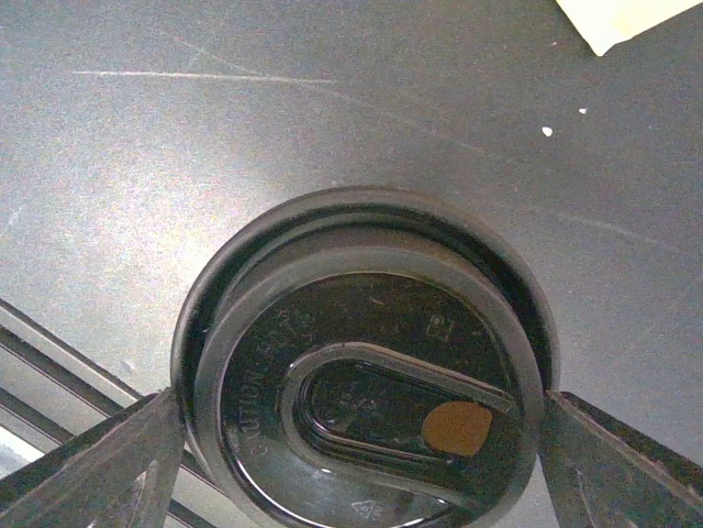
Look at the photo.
Question: Which is closer: point (402, 350), point (341, 66)?
Answer: Point (402, 350)

Question: Please report how much more distance separates the camera from point (65, 21) than from point (400, 330).
Answer: 9.8 cm

Question: Could you estimate how far point (561, 338) is from the camera?
Answer: 21.4 cm

